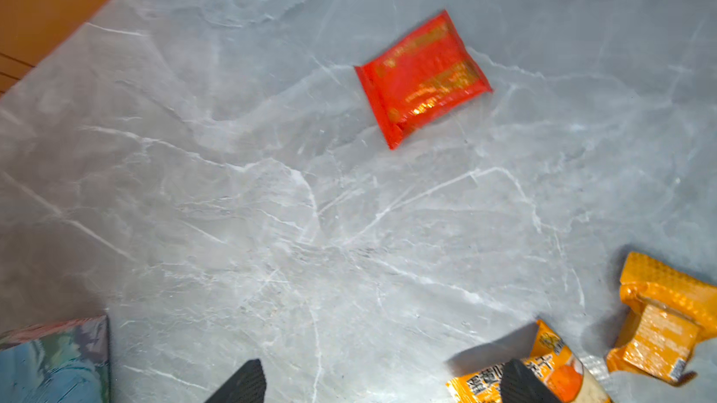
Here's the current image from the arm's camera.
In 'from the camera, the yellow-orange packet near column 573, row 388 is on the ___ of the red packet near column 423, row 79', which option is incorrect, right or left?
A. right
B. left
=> B. left
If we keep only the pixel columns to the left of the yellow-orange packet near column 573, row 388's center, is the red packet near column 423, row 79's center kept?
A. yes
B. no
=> A. yes
